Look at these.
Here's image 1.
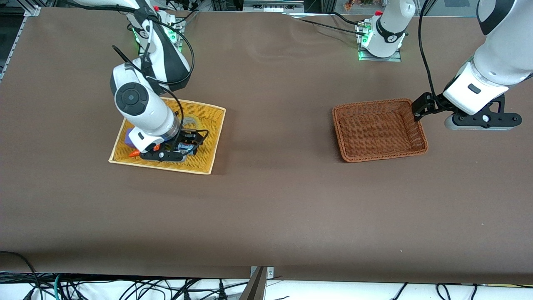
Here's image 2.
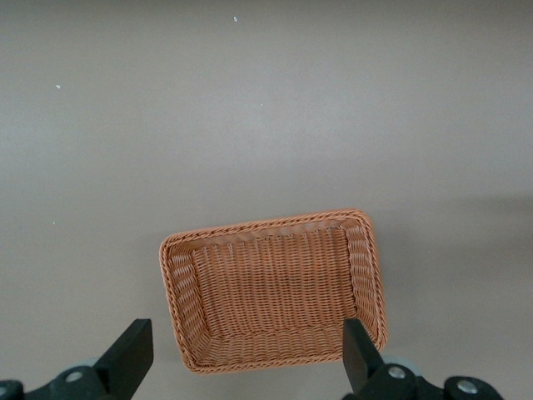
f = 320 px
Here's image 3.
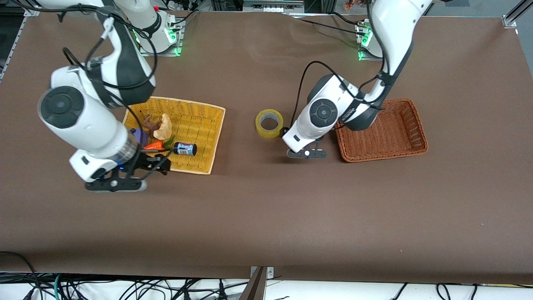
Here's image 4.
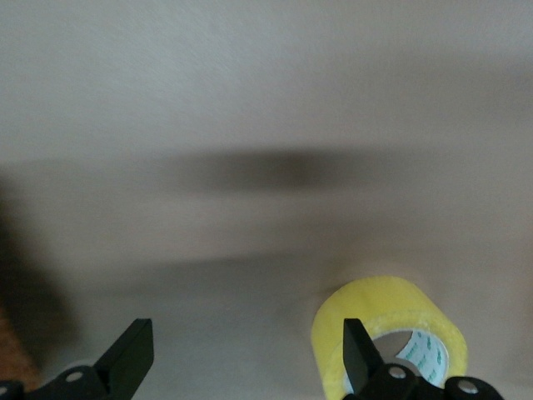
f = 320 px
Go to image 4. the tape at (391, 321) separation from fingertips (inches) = 4.3
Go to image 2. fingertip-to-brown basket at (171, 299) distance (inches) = 15.8
